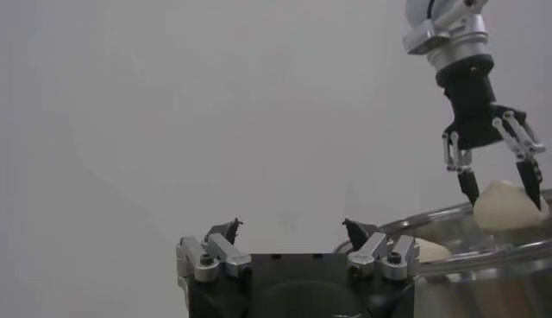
Operator: Tell me the distance from the viewpoint to the point at (192, 50). Roughly is fine.
Robot: The distance from the camera to the point at (192, 50) is 57 cm.
Operator: What's the camera's distance to the point at (97, 269)? Roughly is fine.
Robot: The point at (97, 269) is at a depth of 52 cm.
Operator: If you measured straight from the point at (192, 50) to the point at (251, 180) with a ruler, what would you get? Roughly is fine.
Robot: The straight-line distance between the point at (192, 50) and the point at (251, 180) is 29 cm.
Operator: Please tell me the depth of the point at (86, 183) as seen from the camera. Roughly is fine.
Robot: From the lens, the point at (86, 183) is about 53 cm away.
Operator: Need depth of the point at (251, 180) from the camera. Roughly is fine.
Robot: The camera is separated from the point at (251, 180) by 57 cm.
